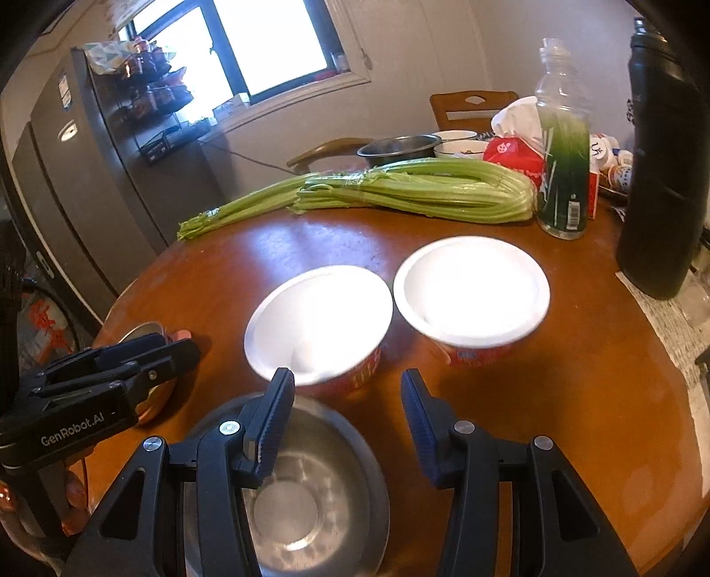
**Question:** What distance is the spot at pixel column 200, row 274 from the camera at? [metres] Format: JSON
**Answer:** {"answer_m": 0.428}

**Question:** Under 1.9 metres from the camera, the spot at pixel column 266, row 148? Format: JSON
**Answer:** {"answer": true}

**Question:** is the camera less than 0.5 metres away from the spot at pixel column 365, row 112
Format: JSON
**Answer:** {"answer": false}

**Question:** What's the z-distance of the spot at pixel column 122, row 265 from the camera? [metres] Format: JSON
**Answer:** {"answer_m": 0.879}

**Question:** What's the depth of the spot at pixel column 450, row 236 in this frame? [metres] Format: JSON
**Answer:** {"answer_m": 0.307}

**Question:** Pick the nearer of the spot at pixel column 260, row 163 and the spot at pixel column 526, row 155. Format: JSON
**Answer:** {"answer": "spot at pixel column 526, row 155"}

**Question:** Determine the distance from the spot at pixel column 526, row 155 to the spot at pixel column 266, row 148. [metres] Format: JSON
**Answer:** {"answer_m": 1.297}

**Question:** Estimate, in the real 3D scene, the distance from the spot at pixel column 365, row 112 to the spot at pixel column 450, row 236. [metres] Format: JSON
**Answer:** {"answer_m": 1.142}

